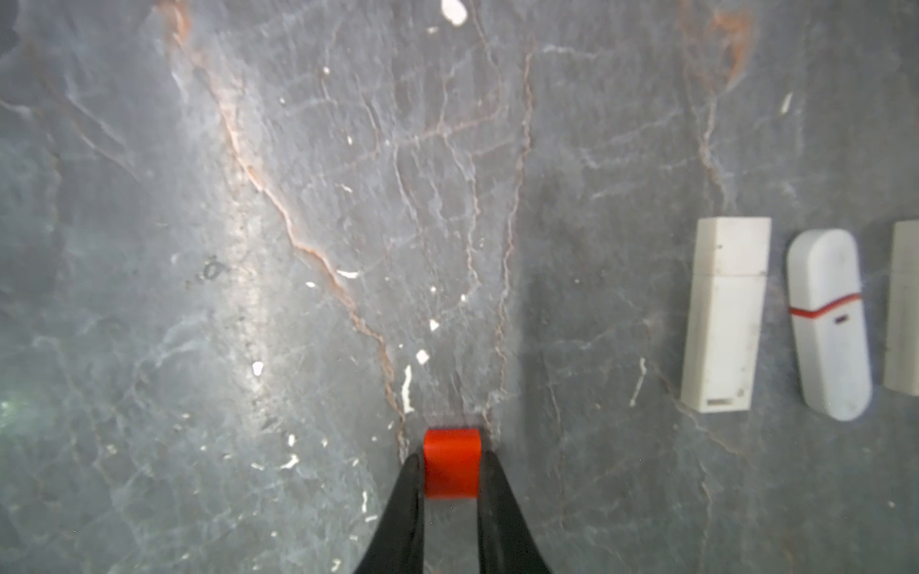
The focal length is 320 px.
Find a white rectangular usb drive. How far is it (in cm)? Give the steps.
Location: (732, 240)
Opposite edges: (716, 411), (735, 217)
Apparent size = √((735 - 716)² + (411 - 217)²) = 195 px
True size ≈ 5.5 cm
Depth = focal length · true size / apparent size = 320 · 5.5 / 195 = 9.0 cm
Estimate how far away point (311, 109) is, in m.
0.082
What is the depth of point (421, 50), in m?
0.083
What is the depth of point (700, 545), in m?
0.115
